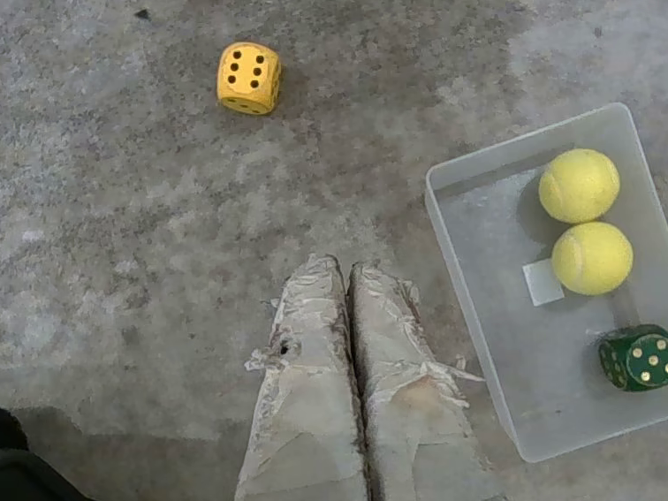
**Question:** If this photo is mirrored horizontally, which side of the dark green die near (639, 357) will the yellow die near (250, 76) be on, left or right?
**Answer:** Right.

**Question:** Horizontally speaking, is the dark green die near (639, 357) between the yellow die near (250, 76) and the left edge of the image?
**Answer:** No.

